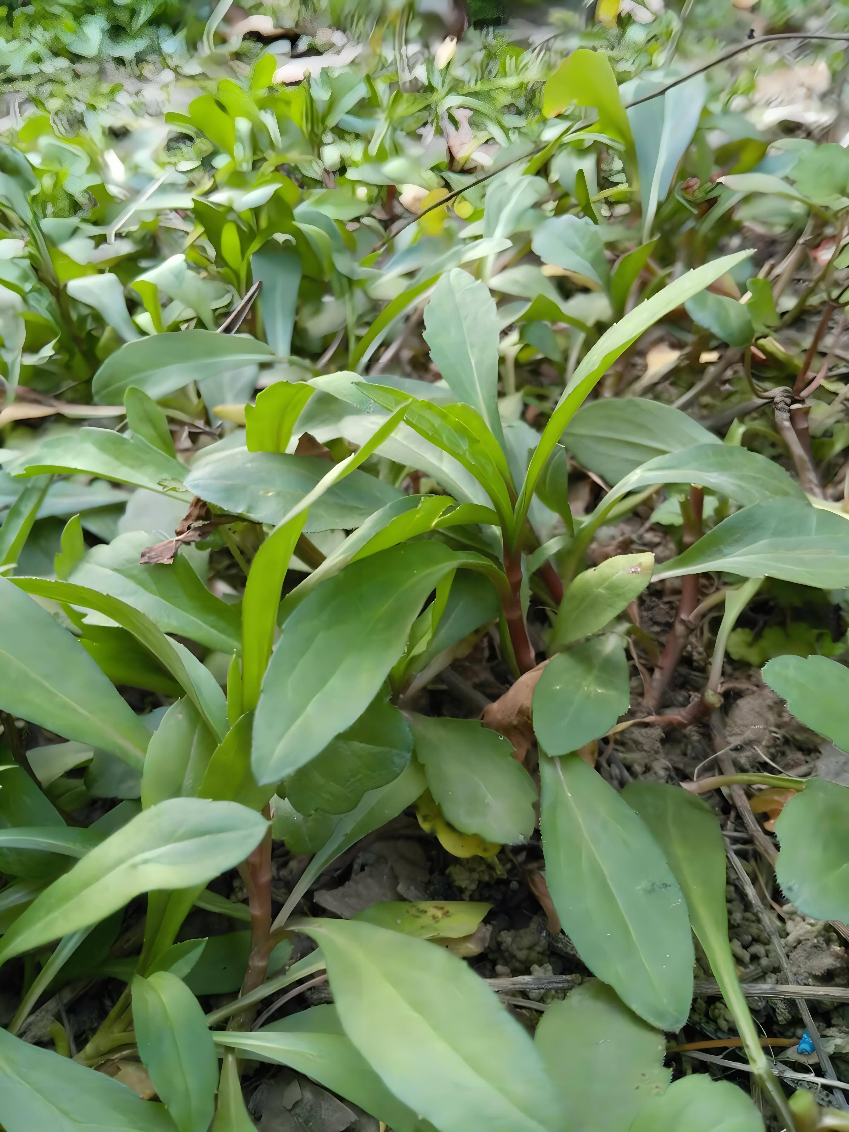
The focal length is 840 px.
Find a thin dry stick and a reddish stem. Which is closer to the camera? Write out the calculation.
Thin dry stick: pixel (747, 813), depth ≈ 19.3 cm
Reddish stem: pixel (257, 921), depth ≈ 16.4 cm
Comparison: 16.4 < 19.3
Closer: reddish stem
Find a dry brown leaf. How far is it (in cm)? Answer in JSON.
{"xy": [515, 712], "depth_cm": 18.8}
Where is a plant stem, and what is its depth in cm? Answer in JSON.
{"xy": [516, 614], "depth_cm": 19.6}
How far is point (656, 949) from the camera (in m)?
0.149
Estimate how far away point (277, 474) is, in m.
0.179
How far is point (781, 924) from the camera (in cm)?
18.0
